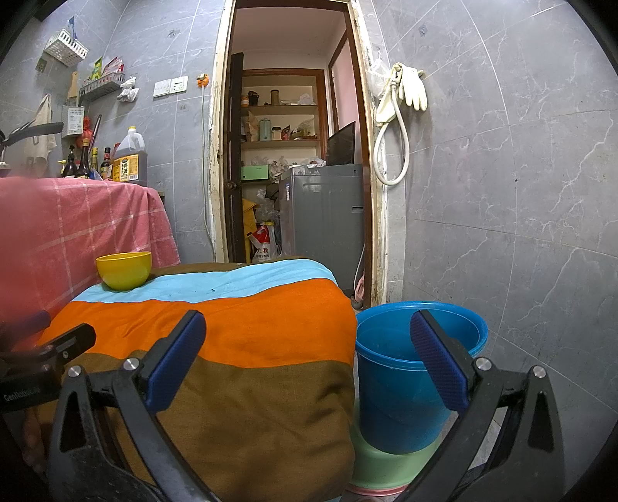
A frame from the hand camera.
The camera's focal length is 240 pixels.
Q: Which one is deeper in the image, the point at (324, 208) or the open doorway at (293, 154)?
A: the open doorway
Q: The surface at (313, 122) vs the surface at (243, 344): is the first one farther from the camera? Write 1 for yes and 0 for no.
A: 1
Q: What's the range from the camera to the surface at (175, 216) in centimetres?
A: ~88 centimetres
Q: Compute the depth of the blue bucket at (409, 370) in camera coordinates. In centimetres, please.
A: ~27 centimetres
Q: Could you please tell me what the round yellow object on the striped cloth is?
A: It is a bowl.
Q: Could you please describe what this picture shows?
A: A gripper's jaws reach into a grey-tiled room with a striped cloth-covered surface, a yellow bowl, a blue bucket and an open doorway leading to a room with shelves.
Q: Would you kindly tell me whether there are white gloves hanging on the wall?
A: Yes, white gloves are hanging on the wall to the right of the doorway.
